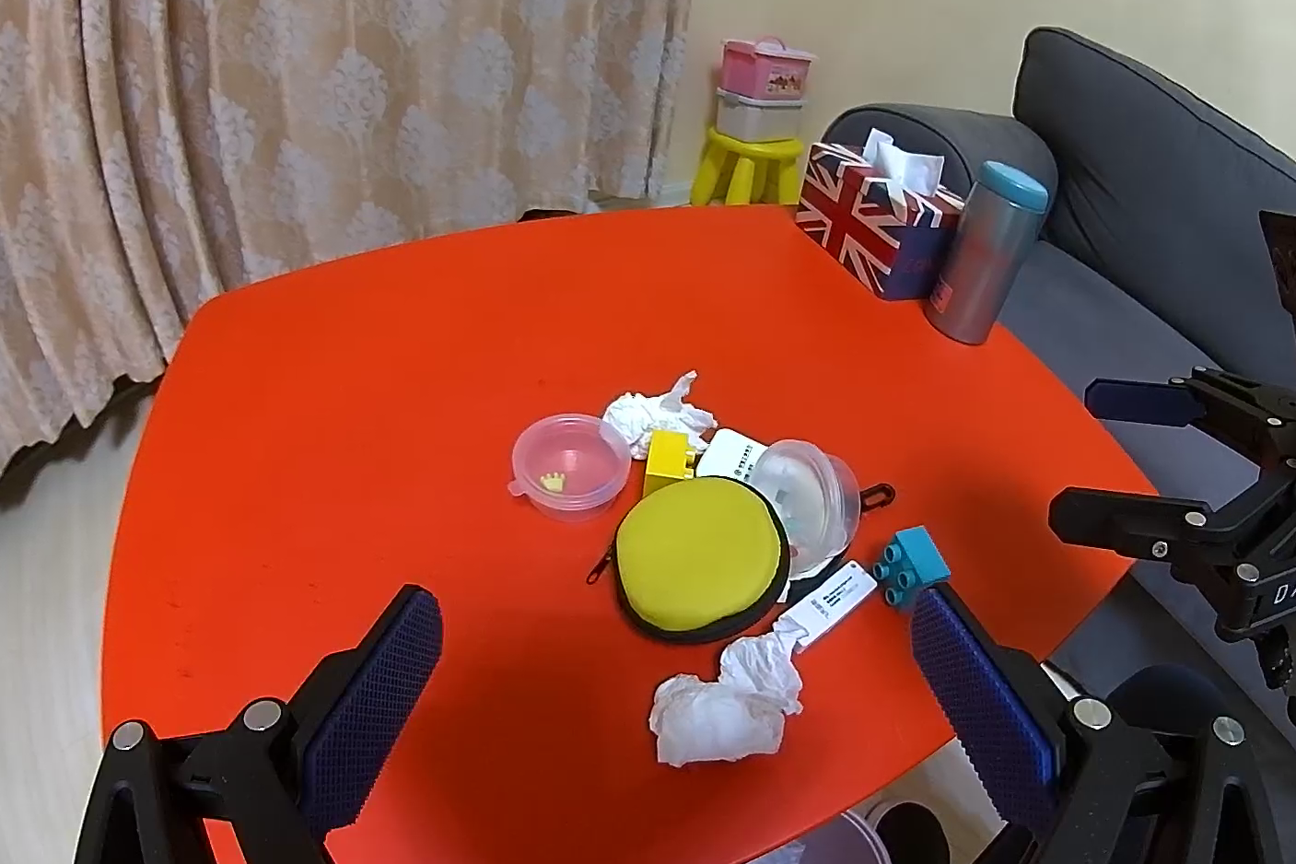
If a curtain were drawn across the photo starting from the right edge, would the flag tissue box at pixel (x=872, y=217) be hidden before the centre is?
yes
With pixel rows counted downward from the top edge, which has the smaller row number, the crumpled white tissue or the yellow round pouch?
the yellow round pouch
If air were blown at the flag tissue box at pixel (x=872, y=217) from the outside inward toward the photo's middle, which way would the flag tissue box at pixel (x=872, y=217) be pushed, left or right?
left
